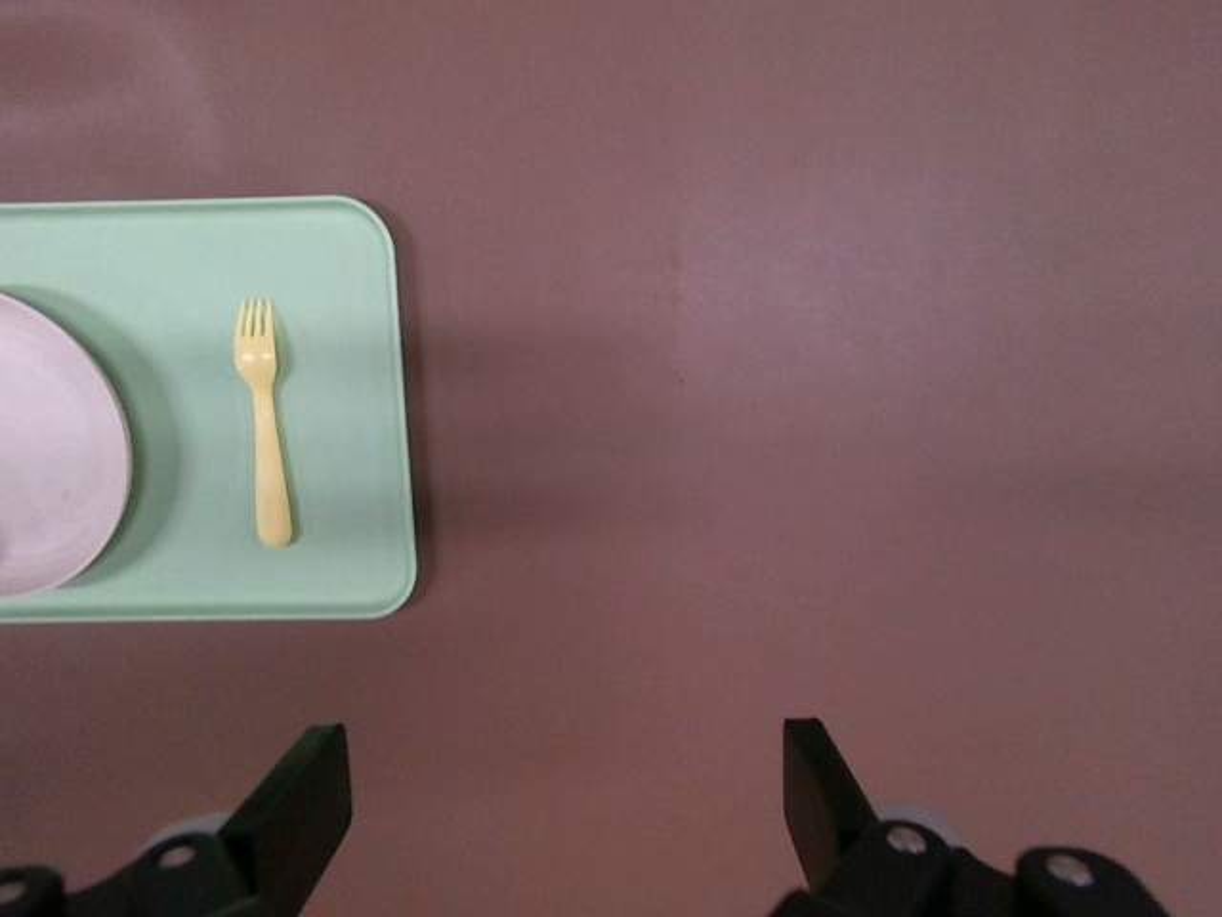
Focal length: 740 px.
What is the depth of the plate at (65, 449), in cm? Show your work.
Physical span ≈ 16.0 cm
Opposite edges: (65, 333), (65, 581)
Span in pixels = 581 - 333 = 248 px
Distance = focal length × physical span / span in pixels = 740 × 16.0 / 248 = 47.7 cm
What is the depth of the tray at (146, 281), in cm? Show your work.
Physical span ≈ 26.9 cm
Opposite edges: (204, 202), (208, 618)
Span in pixels = √((208 - 204)² + (618 - 202)²) = 416 px
Distance = focal length × physical span / span in pixels = 740 × 26.9 / 416 = 47.9 cm
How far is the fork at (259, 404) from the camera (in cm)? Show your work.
Physical span ≈ 15.9 cm
Opposite edges: (250, 298), (272, 547)
Span in pixels = √((272 - 250)² + (547 - 298)²) = 250 px
Distance = focal length × physical span / span in pixels = 740 × 15.9 / 250 = 47.1 cm
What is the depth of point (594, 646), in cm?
49.6
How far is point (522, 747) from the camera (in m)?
0.51
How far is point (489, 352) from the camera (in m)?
0.46
